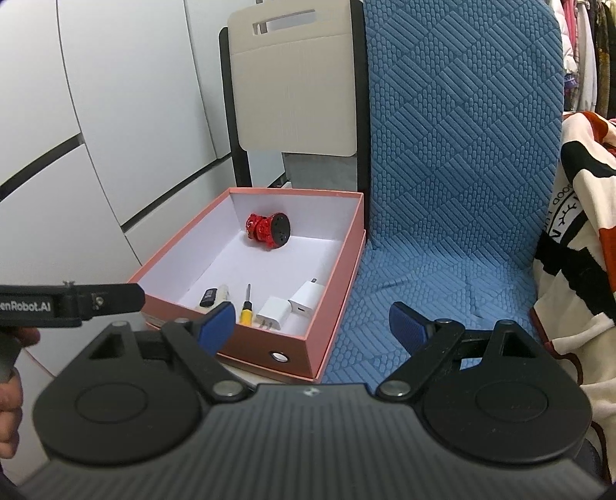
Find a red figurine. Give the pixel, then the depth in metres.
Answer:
(268,230), 0.586 metres

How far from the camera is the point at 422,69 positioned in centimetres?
38.8

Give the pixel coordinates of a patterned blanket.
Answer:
(578, 246)

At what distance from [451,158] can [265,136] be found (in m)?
0.39

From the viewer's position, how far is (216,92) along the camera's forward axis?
709 millimetres

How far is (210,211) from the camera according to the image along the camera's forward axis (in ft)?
1.90

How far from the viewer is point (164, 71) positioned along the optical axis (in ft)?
1.78

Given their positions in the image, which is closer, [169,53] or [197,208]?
[169,53]

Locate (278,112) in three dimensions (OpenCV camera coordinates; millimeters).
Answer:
(-70, -260, 558)

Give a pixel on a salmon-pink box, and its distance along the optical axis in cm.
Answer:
[266,348], 31.1 cm

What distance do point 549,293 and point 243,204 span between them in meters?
0.64

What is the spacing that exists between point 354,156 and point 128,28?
1.932 feet

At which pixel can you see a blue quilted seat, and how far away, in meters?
(443, 269), 0.503 meters

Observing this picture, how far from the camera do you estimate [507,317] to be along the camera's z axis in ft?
1.24

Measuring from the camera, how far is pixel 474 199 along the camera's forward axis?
45.8 cm

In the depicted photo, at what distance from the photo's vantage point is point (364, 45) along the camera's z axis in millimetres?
400

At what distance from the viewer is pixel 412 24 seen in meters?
0.35

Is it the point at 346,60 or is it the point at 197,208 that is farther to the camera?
the point at 197,208

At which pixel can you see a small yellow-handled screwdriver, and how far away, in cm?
[246, 306], 46.8 cm

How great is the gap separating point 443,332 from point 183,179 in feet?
2.46

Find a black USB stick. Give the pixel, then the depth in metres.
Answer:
[209,297], 0.460 metres

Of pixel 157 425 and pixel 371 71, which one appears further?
pixel 371 71

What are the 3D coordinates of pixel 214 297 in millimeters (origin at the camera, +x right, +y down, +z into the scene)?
(-166, 105, 461)
